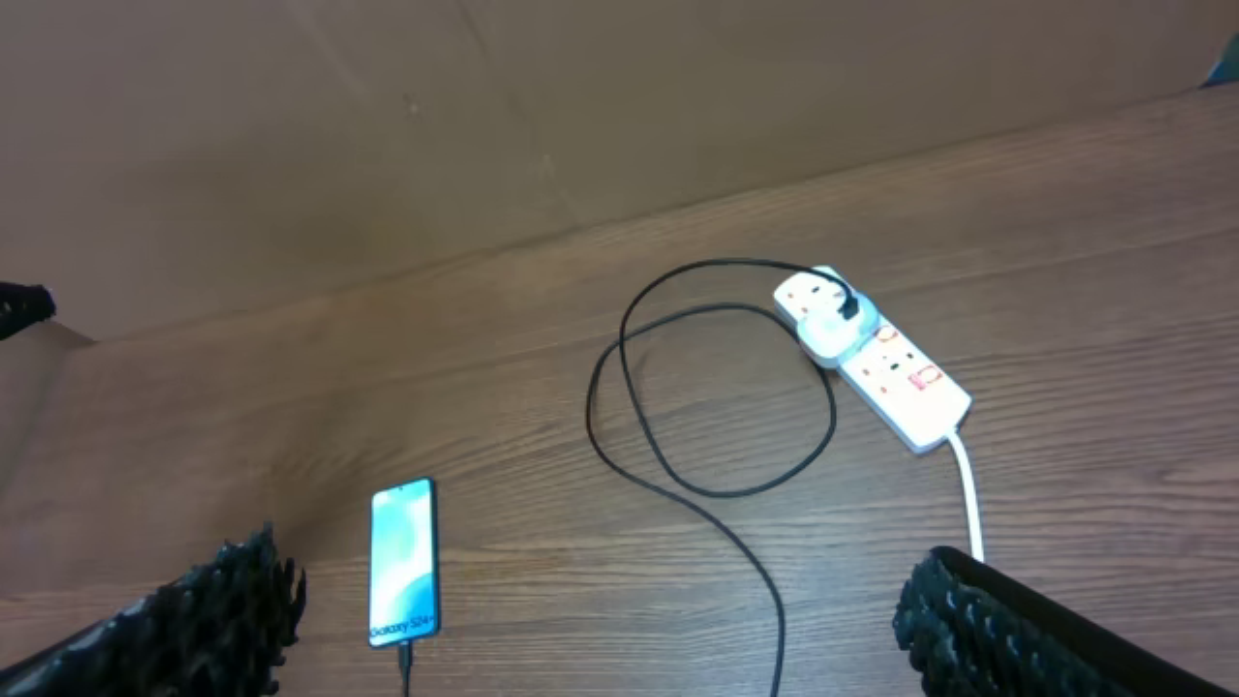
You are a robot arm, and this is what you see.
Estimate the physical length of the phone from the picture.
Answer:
about 15 centimetres
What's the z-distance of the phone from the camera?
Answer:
about 65 centimetres
